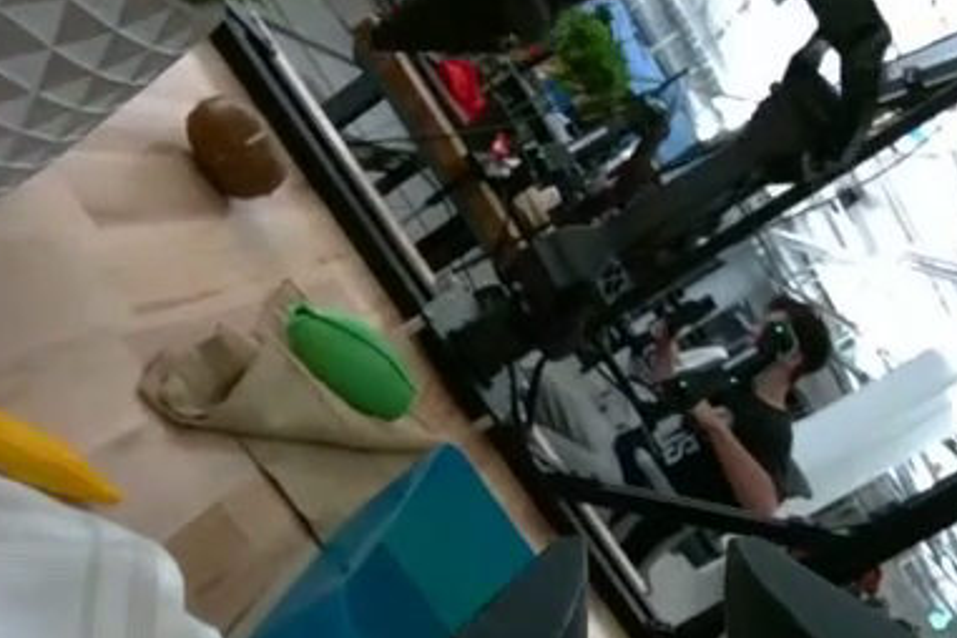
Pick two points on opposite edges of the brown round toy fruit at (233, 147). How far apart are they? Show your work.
Physical span ≈ 4.6 cm
Opposite edges: (200, 165), (267, 131)
Span in pixels = √((267 - 200)² + (165 - 131)²) = 75 px
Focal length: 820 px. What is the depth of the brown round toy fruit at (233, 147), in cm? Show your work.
Depth = focal length · physical span / span in pixels = 820 · 4.6 / 75 = 50.3 cm
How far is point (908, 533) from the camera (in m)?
0.758
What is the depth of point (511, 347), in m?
0.749
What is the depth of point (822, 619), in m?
0.080
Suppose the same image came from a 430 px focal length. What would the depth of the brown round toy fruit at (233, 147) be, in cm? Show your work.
Depth = focal length · physical span / span in pixels = 430 · 4.6 / 75 = 26.4 cm
